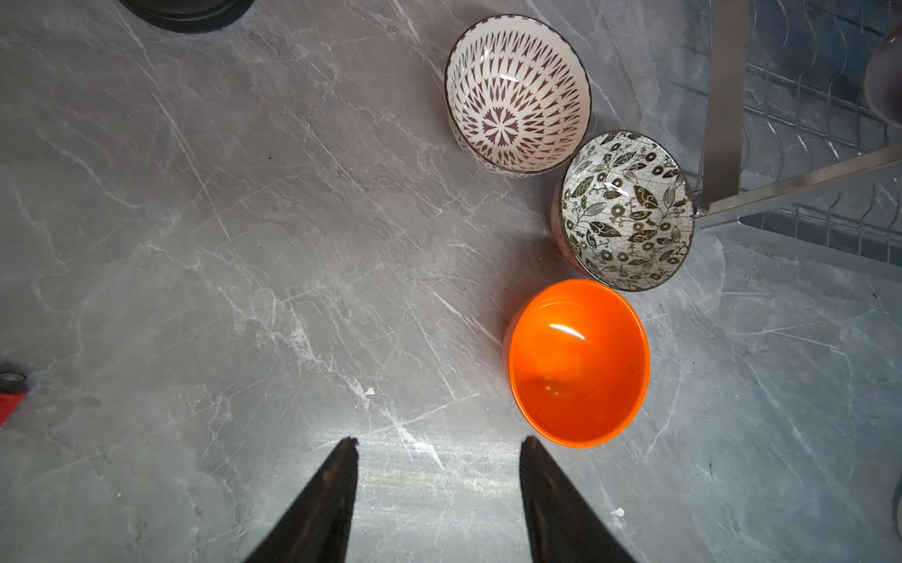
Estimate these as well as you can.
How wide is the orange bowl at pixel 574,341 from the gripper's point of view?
103 mm

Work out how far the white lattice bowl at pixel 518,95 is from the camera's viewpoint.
274 mm

